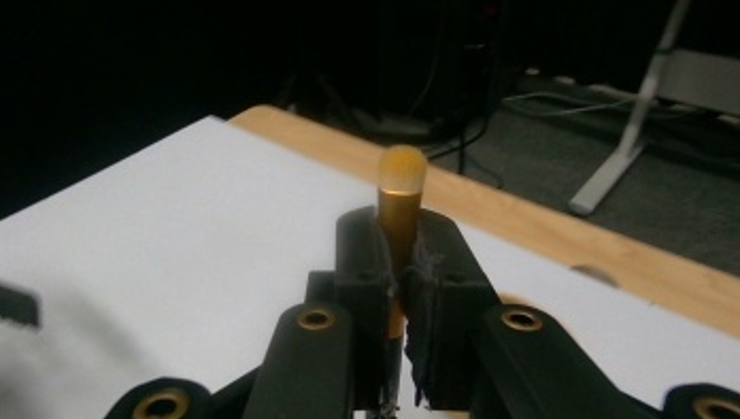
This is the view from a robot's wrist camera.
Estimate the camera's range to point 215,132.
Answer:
around 643 mm
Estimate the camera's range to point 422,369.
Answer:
around 82 mm
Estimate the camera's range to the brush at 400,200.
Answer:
around 92 mm
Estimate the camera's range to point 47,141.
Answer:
around 925 mm
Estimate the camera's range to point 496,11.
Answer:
around 1598 mm
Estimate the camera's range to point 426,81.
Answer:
around 1661 mm
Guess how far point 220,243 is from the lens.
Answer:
around 466 mm
